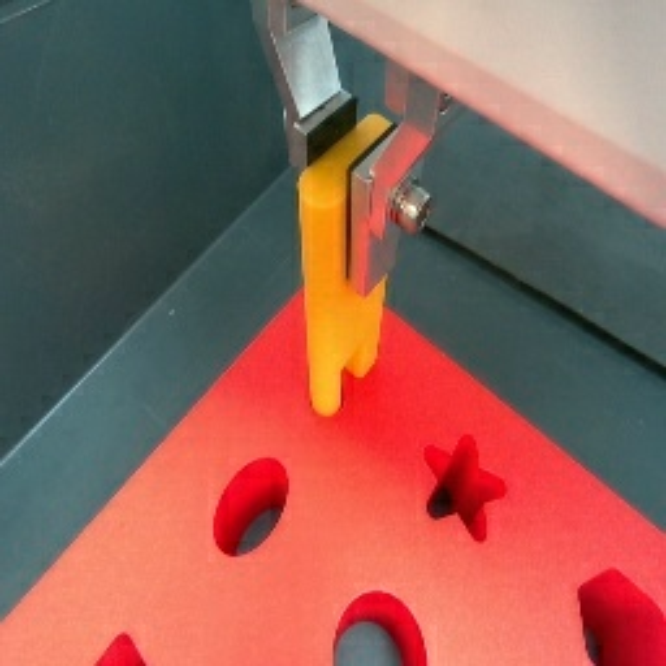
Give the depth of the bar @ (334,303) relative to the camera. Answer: 151 mm
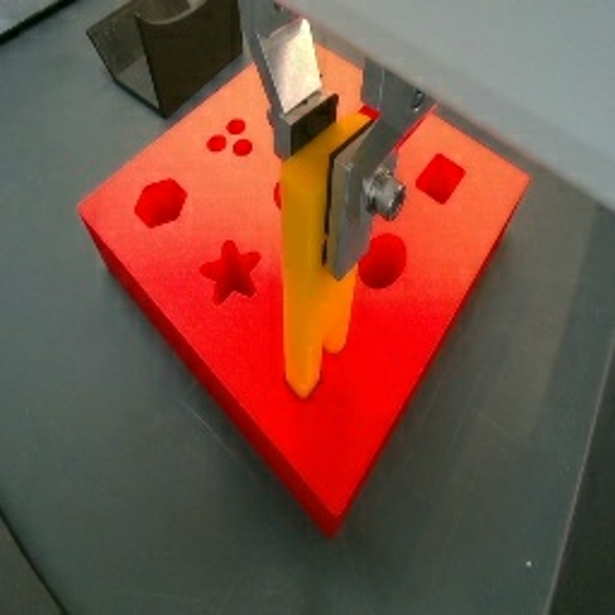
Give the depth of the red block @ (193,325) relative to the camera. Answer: 219 mm
